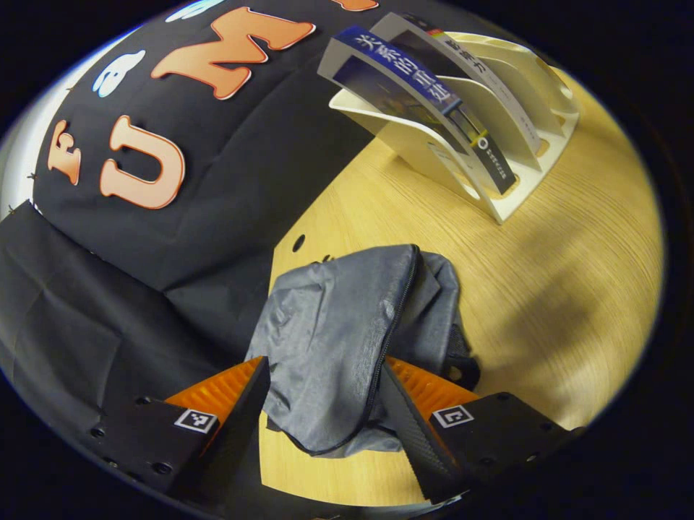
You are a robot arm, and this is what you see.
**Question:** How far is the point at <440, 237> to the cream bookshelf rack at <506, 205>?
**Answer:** 9.6 centimetres

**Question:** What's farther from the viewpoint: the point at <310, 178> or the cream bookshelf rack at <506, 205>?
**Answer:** the point at <310, 178>

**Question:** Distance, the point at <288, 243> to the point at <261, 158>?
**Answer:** 29.4 centimetres

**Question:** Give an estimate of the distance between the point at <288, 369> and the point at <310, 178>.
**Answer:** 55.1 centimetres

